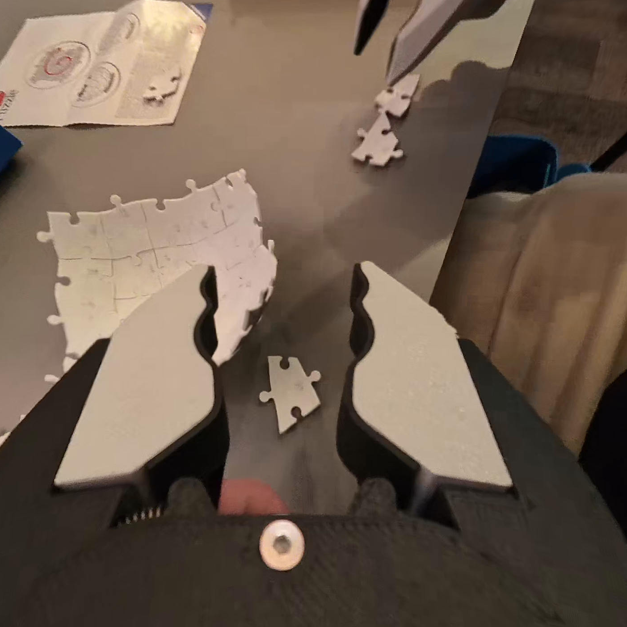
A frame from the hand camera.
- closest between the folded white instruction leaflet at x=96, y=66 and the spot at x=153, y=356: The spot at x=153, y=356.
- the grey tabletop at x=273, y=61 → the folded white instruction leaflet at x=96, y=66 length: 16 centimetres.
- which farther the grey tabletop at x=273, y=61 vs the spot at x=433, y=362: The grey tabletop at x=273, y=61.
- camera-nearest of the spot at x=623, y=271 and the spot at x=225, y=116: The spot at x=623, y=271.
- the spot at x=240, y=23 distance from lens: 30 centimetres.
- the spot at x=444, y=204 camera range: 23 centimetres.
